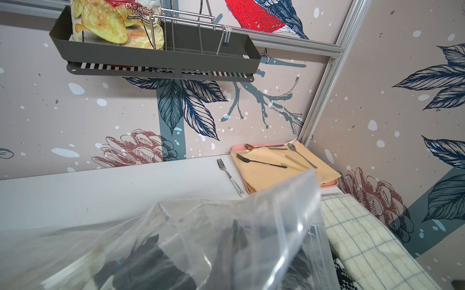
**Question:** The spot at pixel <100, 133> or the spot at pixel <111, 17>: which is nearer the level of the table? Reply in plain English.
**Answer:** The spot at pixel <100, 133> is lower.

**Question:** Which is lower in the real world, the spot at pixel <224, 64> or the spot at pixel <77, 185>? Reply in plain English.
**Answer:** The spot at pixel <77, 185> is lower.

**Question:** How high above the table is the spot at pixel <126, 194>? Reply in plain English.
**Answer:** Its height is 0 mm.

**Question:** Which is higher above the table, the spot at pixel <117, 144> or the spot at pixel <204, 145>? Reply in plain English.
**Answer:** It's the spot at pixel <117, 144>.

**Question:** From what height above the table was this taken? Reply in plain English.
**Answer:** It's 416 mm up.

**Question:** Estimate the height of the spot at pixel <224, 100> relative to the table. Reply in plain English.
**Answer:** It's 203 mm up.

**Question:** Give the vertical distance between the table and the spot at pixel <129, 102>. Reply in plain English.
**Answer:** Its height is 199 mm.

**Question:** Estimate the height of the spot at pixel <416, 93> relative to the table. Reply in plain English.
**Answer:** It's 343 mm up.

